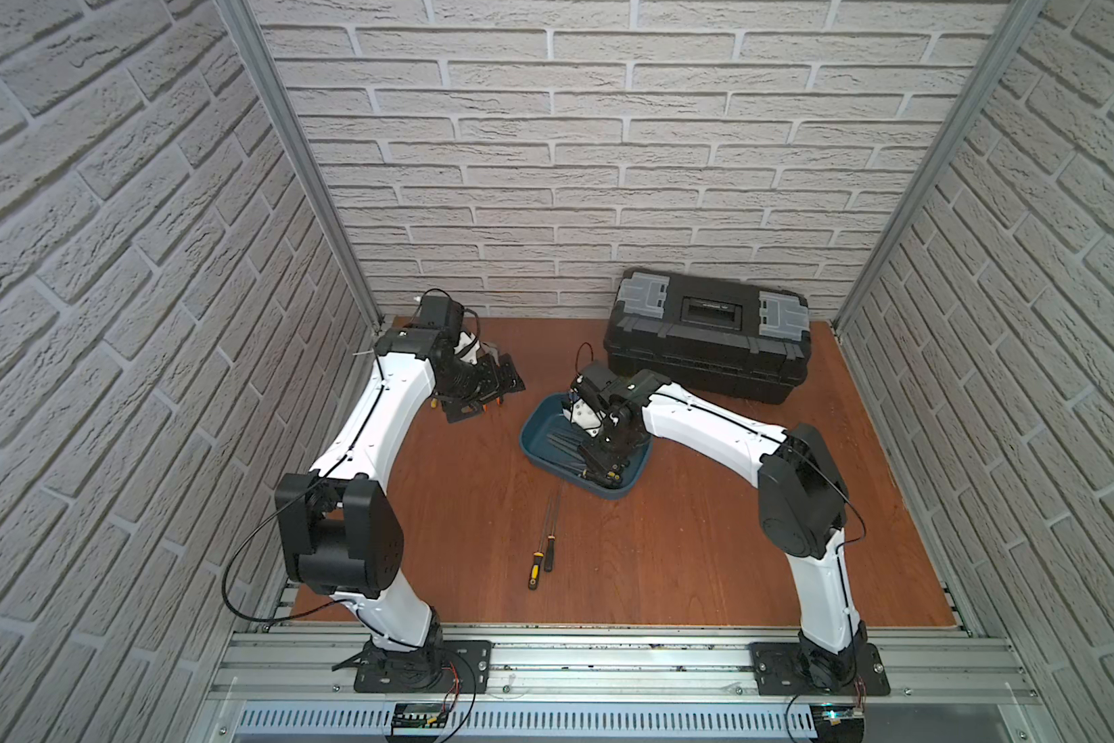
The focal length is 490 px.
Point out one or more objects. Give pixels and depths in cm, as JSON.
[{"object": "black plastic toolbox", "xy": [718, 338], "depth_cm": 97.2}, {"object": "aluminium front rail", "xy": [570, 683], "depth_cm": 74.5}]
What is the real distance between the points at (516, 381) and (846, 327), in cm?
92.3
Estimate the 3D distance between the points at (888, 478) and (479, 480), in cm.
80.5
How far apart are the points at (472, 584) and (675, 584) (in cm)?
34.8
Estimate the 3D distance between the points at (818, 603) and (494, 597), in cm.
50.1
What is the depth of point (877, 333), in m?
1.139
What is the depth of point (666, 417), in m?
0.626
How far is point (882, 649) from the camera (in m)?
0.792
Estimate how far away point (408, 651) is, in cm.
63.8
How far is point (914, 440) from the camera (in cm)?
100.2
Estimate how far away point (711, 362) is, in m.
1.002
